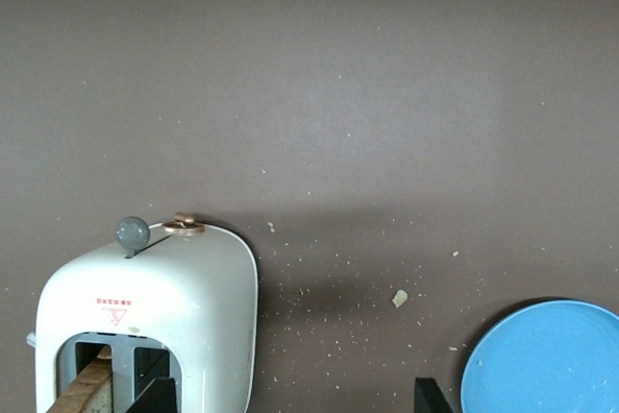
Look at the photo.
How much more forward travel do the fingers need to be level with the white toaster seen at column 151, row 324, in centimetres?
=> Approx. 10.7 centimetres.
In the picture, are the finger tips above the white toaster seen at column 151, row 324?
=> No.
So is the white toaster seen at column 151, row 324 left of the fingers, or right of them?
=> Left.
